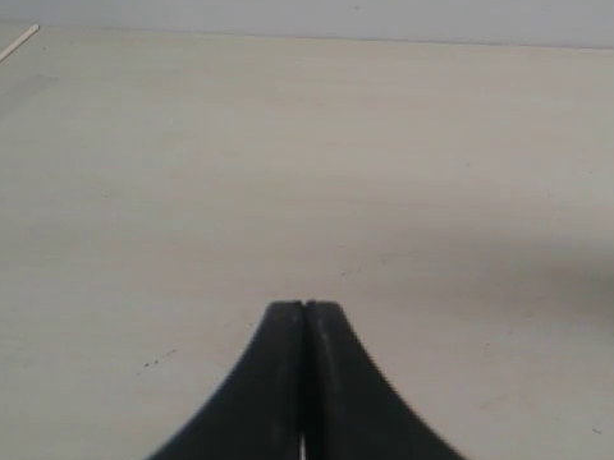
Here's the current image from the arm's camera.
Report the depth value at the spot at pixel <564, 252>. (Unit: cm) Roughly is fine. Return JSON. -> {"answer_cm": 39}
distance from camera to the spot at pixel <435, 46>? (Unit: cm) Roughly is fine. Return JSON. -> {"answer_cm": 63}
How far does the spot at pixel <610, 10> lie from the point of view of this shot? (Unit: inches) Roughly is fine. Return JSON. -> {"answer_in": 24}
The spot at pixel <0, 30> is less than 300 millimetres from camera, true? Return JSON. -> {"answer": false}
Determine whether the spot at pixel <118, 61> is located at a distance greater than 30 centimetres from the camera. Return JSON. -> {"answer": true}
